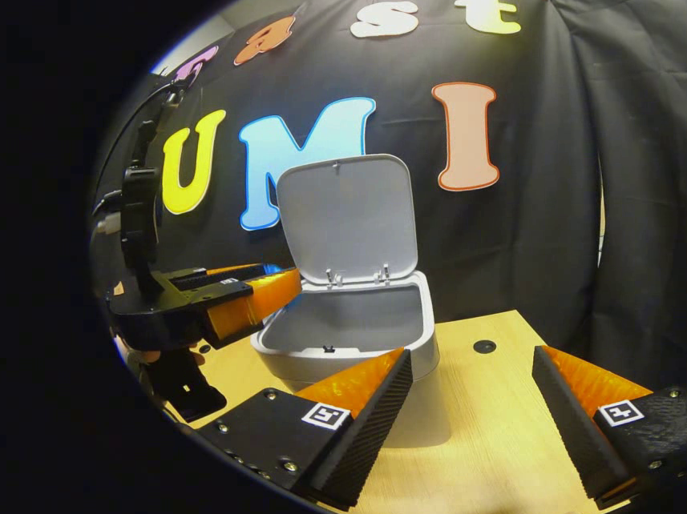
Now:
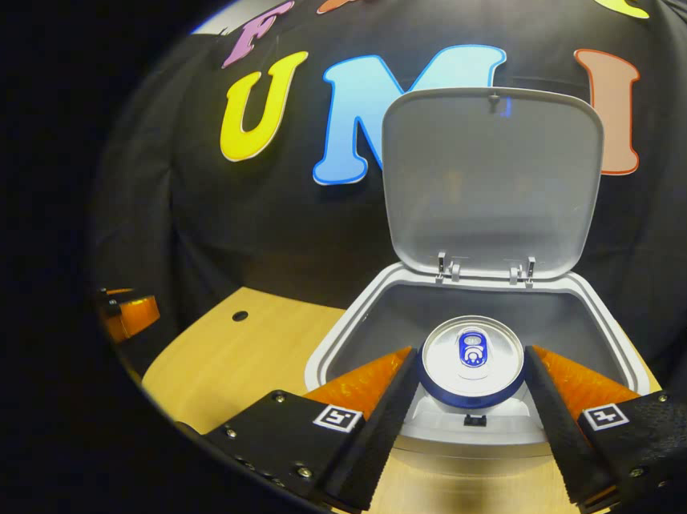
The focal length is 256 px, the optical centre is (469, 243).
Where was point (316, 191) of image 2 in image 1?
[245, 235]
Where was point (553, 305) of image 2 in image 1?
[409, 295]
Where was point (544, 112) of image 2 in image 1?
[368, 169]
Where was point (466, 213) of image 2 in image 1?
[335, 242]
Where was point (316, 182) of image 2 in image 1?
[243, 228]
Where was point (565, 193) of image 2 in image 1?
[393, 219]
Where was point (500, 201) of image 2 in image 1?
[353, 231]
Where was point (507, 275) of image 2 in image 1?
[372, 279]
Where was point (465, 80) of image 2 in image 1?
[342, 134]
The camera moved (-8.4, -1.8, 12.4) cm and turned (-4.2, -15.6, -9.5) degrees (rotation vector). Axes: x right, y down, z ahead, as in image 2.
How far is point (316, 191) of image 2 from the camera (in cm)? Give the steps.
Match in image 1: (245, 235)
Lens distortion: too large to triangulate
Estimated depth ≈ 42.9 cm
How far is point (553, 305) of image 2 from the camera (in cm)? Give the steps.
Match in image 1: (409, 295)
Lens distortion: too large to triangulate
Estimated depth ≈ 25.3 cm
